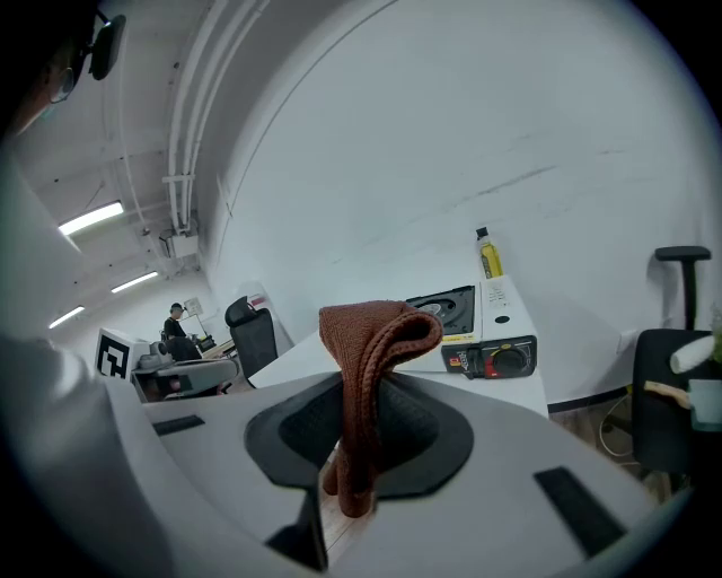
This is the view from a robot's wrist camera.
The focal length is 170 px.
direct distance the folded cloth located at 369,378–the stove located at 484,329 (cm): 23.3
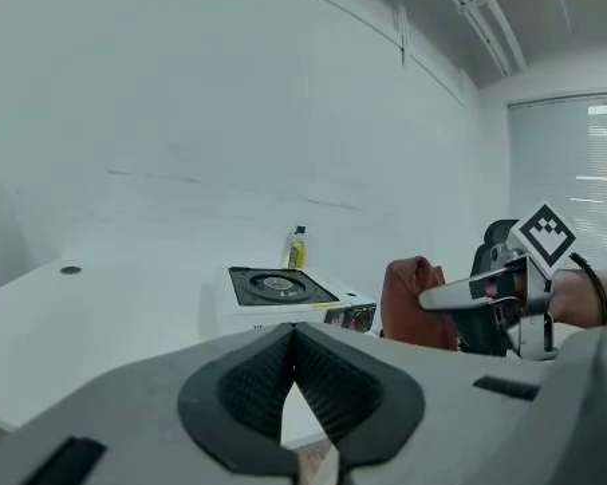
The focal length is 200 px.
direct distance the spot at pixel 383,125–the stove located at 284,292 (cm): 98.7
